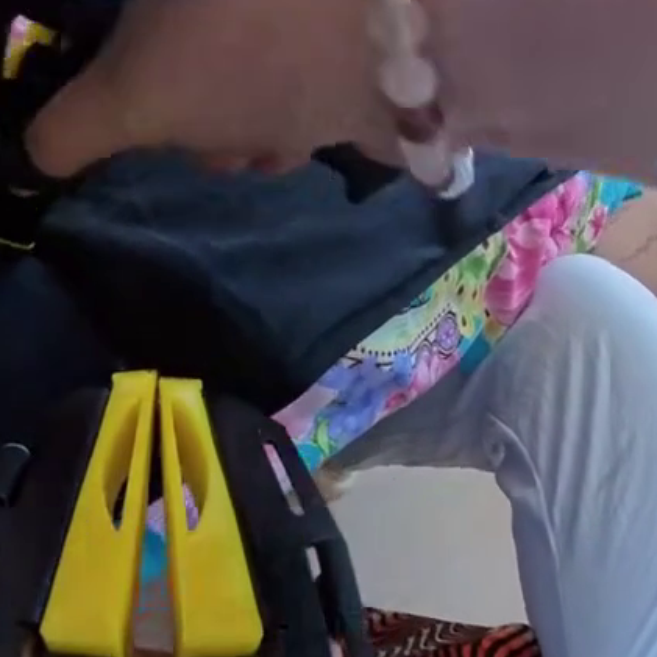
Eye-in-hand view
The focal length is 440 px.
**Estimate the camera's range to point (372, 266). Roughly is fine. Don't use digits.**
three hundred fifteen millimetres

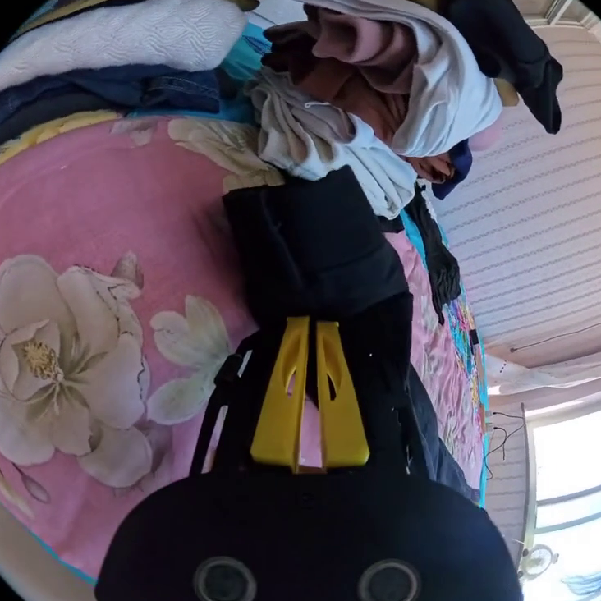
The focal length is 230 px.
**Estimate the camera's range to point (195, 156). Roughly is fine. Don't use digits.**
two hundred eleven millimetres

